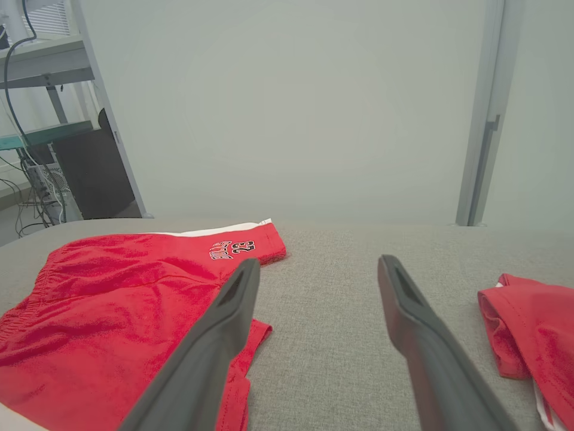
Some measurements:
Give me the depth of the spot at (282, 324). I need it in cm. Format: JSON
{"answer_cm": 27.9}

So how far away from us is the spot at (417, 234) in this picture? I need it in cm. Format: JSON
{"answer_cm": 42.9}

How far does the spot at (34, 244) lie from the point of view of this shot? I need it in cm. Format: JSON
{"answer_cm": 55.5}

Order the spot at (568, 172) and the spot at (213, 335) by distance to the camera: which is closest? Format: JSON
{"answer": "spot at (213, 335)"}

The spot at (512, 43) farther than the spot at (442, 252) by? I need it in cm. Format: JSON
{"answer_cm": 20.3}

